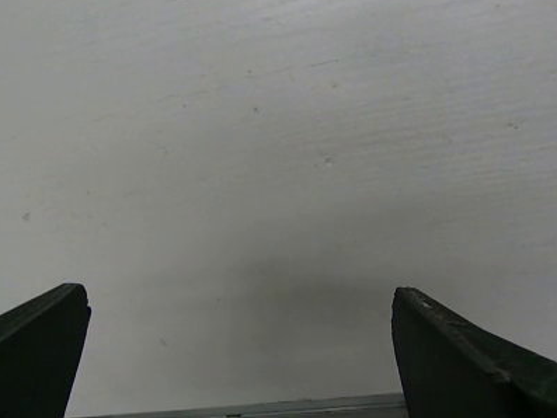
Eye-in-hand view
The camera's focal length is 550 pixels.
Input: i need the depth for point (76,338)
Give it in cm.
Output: 13.8 cm
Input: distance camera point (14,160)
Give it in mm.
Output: 292 mm
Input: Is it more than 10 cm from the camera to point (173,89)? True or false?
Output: true
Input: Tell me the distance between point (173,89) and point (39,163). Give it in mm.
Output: 87 mm
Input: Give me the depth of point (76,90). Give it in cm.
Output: 27.5 cm
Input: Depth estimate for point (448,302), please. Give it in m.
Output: 0.277 m
